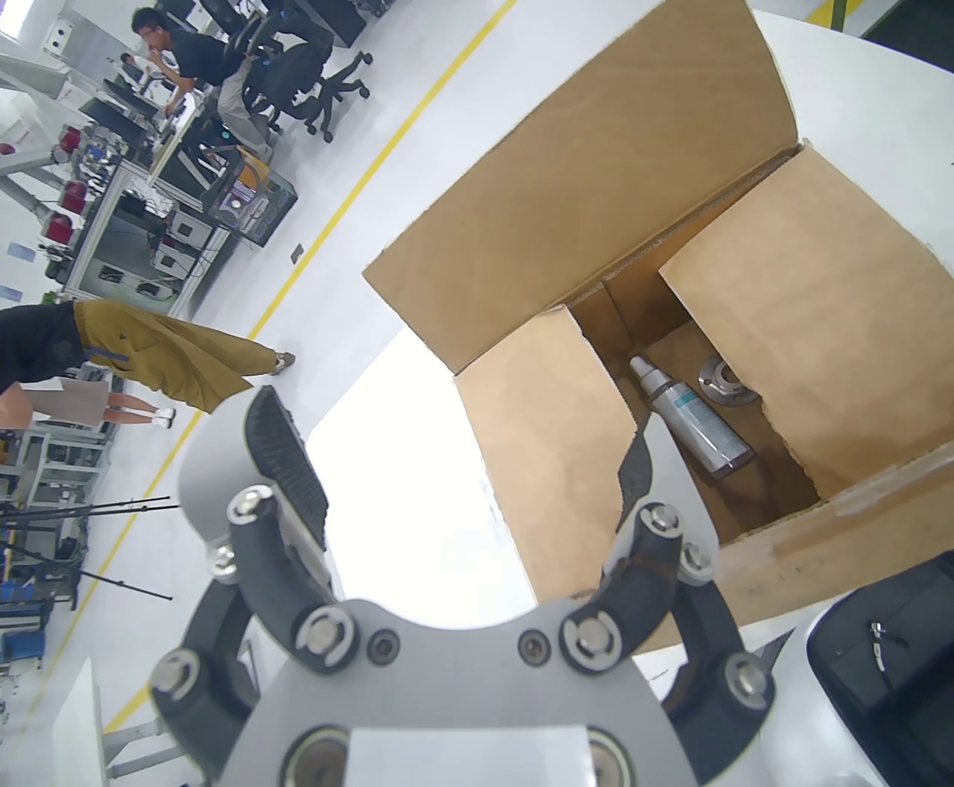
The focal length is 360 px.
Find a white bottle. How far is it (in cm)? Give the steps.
Location: (694, 422)
Edges: (635, 356), (737, 468)
Apparent size = sqrt((737 - 635)^2 + (468 - 356)^2) = 151 px
Real size: about 13.9 cm
Depth = focal length * real size / apparent size = 360 * 13.9 / 151 = 33.1 cm
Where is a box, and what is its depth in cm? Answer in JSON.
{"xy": [657, 212], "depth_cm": 26.1}
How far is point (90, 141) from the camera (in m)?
2.250
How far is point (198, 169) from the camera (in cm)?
233.2
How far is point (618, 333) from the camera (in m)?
0.361
